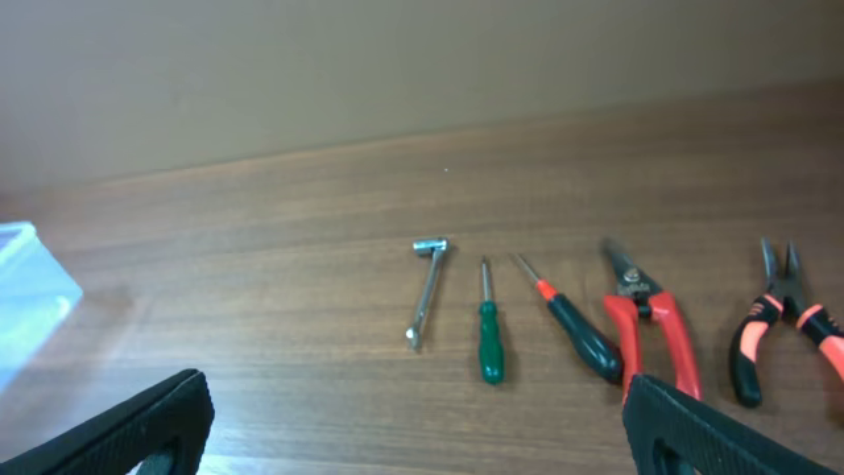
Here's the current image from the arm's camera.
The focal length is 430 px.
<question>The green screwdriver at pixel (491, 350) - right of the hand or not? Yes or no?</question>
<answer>Yes.</answer>
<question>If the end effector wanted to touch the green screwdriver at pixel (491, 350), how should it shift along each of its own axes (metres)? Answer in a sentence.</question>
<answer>Go 0.053 meters to the right, 0.138 meters down and 0.182 meters forward.</answer>
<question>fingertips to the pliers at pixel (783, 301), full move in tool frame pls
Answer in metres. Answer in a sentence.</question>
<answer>Go 0.266 meters to the right, 0.101 meters down and 0.192 meters forward.</answer>
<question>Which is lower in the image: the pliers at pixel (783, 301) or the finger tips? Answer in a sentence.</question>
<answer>In the image, the finger tips appear lower than the pliers at pixel (783, 301).</answer>
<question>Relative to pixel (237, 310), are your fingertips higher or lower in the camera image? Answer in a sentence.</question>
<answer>In the camera image, the fingertips appear lower than pixel (237, 310).</answer>
